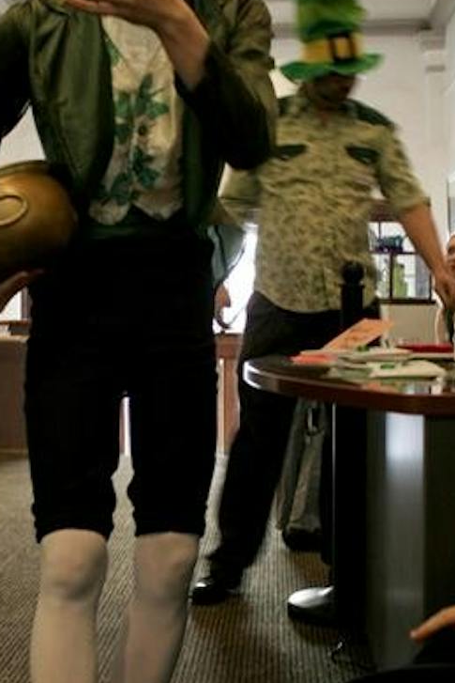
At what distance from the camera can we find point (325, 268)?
2941mm

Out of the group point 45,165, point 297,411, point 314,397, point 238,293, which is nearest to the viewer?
point 45,165

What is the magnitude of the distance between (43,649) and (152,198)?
22.4 inches

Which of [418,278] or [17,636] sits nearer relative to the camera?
[17,636]

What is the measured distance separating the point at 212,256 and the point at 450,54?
9457 millimetres

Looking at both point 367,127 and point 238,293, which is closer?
point 367,127

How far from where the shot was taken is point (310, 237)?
9.66 ft

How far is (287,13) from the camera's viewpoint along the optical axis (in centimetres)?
1066

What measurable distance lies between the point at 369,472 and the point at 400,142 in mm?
1045

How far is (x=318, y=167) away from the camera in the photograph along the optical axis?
2980 millimetres

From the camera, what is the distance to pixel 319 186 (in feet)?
9.77

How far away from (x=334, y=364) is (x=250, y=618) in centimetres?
107

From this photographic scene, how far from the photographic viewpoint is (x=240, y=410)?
3.11 meters

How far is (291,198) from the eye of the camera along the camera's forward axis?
117 inches

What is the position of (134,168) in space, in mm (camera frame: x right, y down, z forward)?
(-116, -216, 1420)

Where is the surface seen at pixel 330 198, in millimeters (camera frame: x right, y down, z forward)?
(265, -368, 2975)

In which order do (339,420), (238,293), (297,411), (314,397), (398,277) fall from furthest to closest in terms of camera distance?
(238,293) > (398,277) > (297,411) > (339,420) > (314,397)

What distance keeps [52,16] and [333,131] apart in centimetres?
165

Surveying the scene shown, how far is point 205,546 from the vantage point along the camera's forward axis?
155 inches

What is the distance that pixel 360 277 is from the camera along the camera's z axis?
2.82 m

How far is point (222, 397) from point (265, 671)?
6.09m

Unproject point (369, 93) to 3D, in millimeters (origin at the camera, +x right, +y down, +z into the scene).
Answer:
(1353, -2381, 11097)
